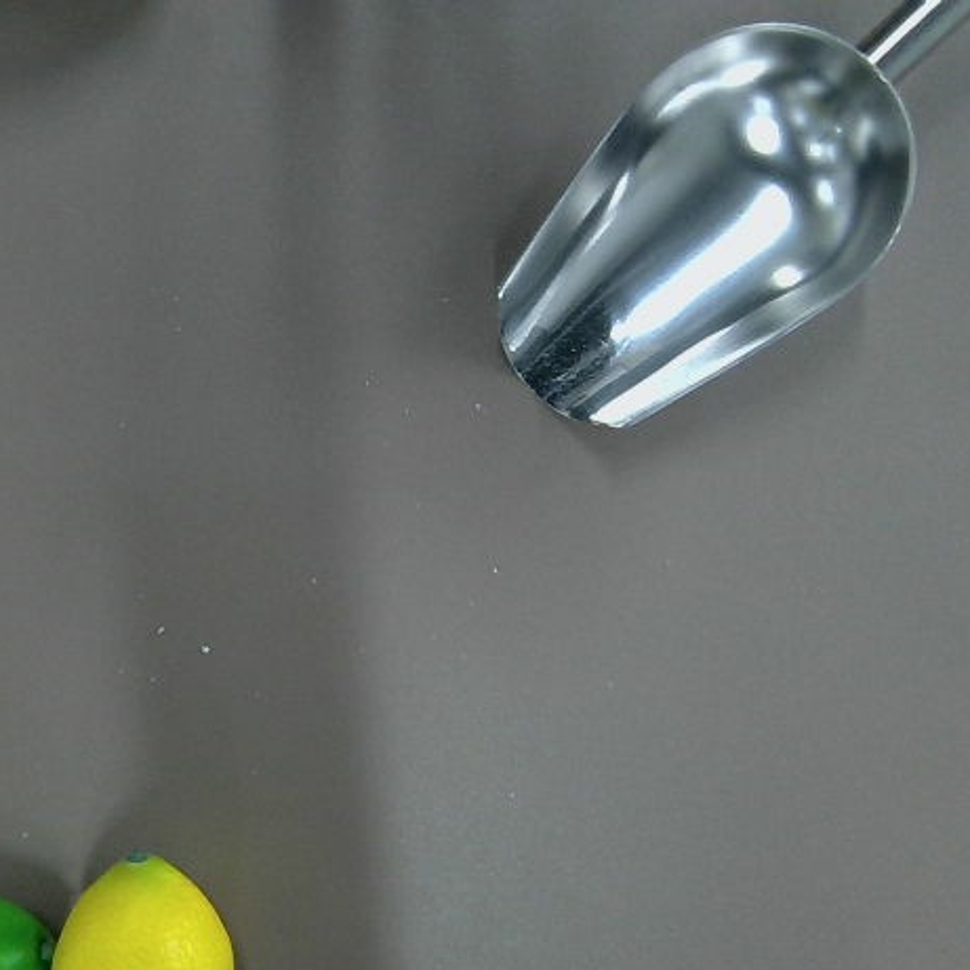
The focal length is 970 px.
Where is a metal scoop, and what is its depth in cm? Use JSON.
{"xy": [705, 221], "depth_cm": 33.8}
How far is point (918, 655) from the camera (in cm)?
35.7
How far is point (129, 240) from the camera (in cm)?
38.3
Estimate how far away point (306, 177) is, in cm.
37.5
